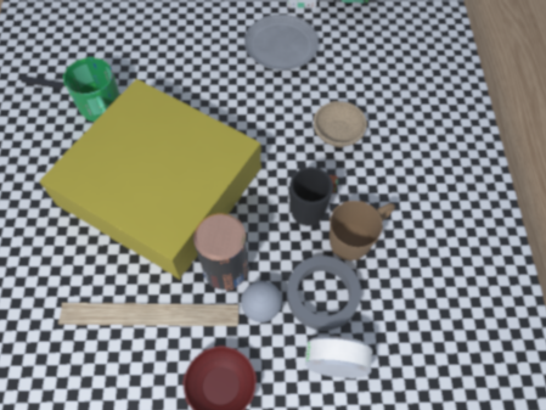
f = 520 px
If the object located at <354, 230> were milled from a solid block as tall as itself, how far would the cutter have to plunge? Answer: 6.0 cm
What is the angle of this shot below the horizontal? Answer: 61 deg
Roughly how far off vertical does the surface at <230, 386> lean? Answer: 90 deg
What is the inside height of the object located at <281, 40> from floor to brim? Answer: 1.1 cm
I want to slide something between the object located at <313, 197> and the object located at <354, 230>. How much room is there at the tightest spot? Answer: 1.4 cm
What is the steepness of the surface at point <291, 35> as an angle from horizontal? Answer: 0 deg
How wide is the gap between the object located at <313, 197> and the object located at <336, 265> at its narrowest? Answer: 5.9 cm
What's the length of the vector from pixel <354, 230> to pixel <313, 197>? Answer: 8.3 cm
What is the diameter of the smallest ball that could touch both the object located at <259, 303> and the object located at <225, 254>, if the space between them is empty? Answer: 1.8 cm
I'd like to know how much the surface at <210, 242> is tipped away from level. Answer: 0 deg
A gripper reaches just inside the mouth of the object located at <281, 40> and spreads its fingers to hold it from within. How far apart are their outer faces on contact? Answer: 13.4 cm
